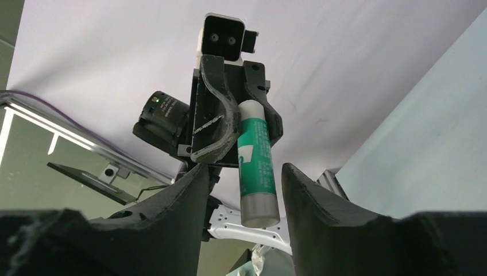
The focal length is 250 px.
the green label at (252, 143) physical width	1.7 cm
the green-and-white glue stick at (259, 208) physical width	1.8 cm
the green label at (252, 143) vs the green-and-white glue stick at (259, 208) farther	the green label
